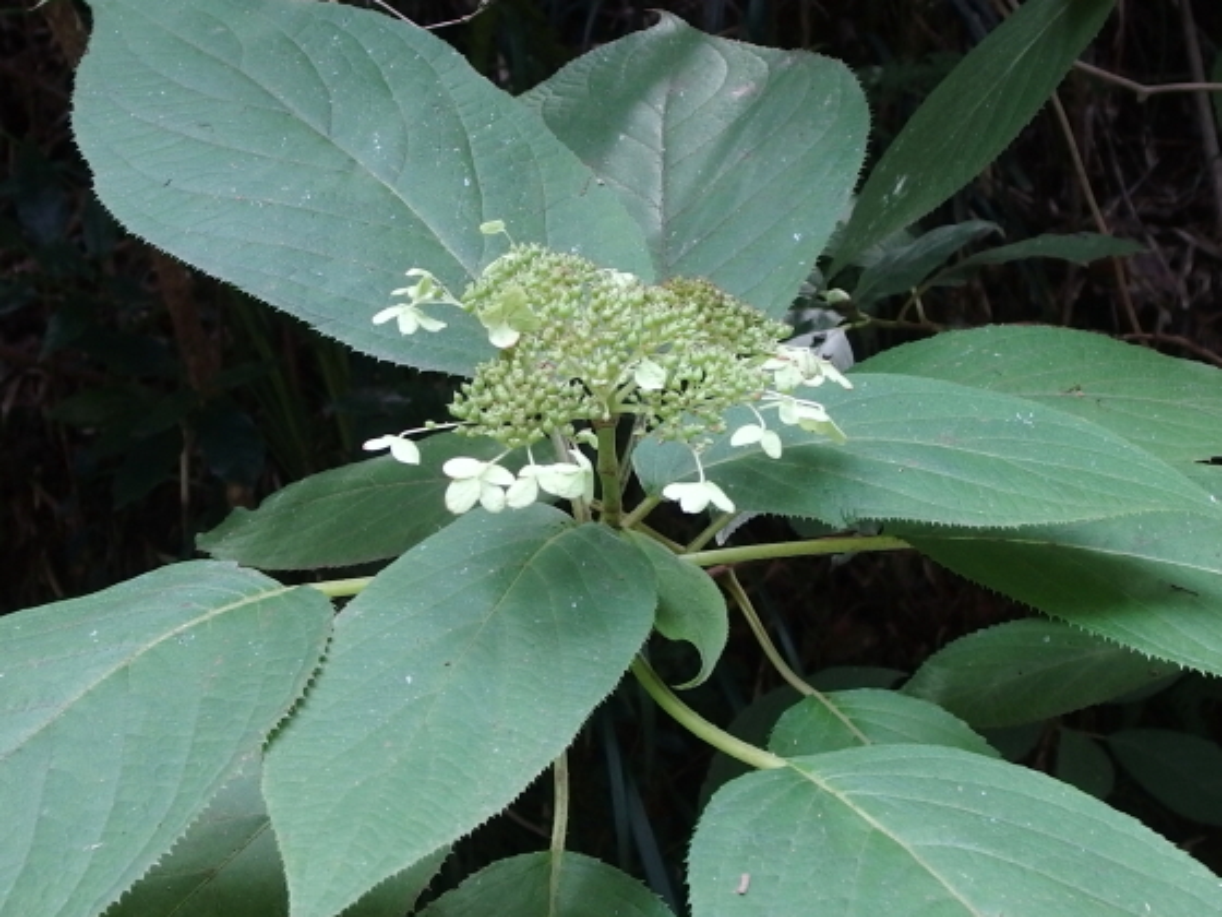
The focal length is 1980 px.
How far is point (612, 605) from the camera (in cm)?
46.2
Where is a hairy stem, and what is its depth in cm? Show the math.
Position in the image: (701, 723)
Endpoints: (633, 673), (769, 769)
Apparent span = sqrt((769 - 633)**2 + (769 - 673)**2) = 166 px
Actual span ~ 4.2 cm
Depth = focal length * actual span / apparent span = 1980 * 4.2 / 166 = 50.1 cm
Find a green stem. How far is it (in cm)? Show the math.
Position in the image: (797, 549)
Endpoints: (684, 557), (906, 542)
Apparent span = sqrt((906 - 684)**2 + (557 - 542)**2) = 223 px
Actual span ~ 6.2 cm
Depth = focal length * actual span / apparent span = 1980 * 6.2 / 223 = 55.0 cm
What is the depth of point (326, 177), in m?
0.563
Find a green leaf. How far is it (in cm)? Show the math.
Position in the image: (935, 461)
Endpoints: (633, 453), (1205, 496)
Apparent span = sqrt((1205 - 633)**2 + (496 - 453)**2) = 574 px
Actual span ~ 14.5 cm
Depth = focal length * actual span / apparent span = 1980 * 14.5 / 574 = 50.0 cm
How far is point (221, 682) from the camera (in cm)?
44.3
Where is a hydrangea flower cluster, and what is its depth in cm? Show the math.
Position in the image: (605, 372)
Endpoints: (374, 319), (849, 385)
Apparent span = sqrt((849 - 374)**2 + (385 - 319)**2) = 480 px
Actual span ~ 11.6 cm
Depth = focal length * actual span / apparent span = 1980 * 11.6 / 480 = 47.9 cm
